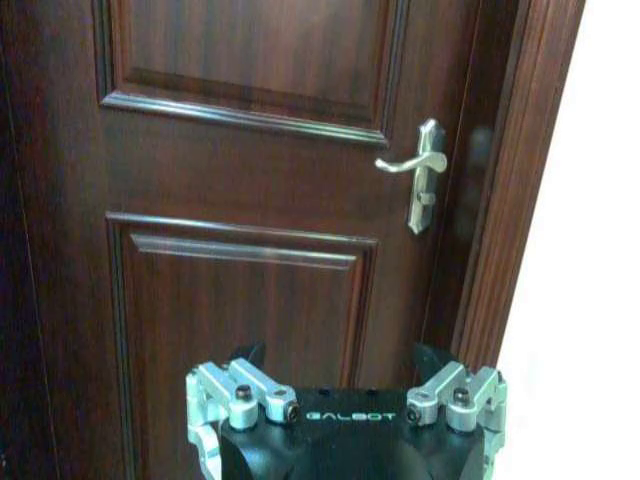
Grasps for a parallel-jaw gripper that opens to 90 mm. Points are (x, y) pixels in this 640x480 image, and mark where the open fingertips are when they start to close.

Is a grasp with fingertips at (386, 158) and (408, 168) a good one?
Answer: No

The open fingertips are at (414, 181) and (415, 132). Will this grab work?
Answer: Yes

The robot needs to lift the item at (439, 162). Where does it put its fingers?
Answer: [[404, 174], [405, 147]]

